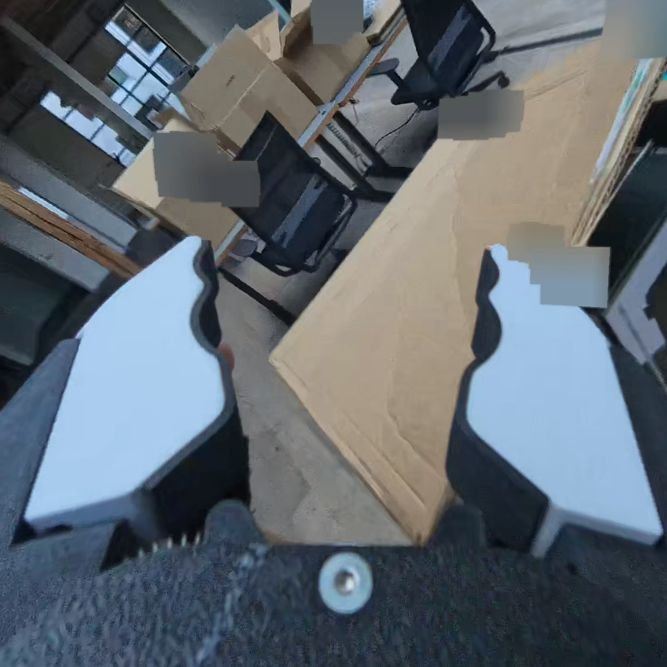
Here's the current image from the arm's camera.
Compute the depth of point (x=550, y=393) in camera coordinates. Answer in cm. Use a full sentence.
Measured from the camera, point (x=550, y=393) is 7.8 centimetres away.

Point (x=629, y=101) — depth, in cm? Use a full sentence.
Point (x=629, y=101) lies at roughly 28.4 centimetres from the camera.

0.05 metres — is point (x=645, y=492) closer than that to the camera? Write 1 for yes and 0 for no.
0

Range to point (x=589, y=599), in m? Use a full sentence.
Point (x=589, y=599) appears at a camera distance of 0.051 metres.

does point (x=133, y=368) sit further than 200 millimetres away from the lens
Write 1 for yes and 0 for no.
0

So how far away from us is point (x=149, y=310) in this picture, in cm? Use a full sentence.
Point (x=149, y=310) is at a depth of 9.5 centimetres.

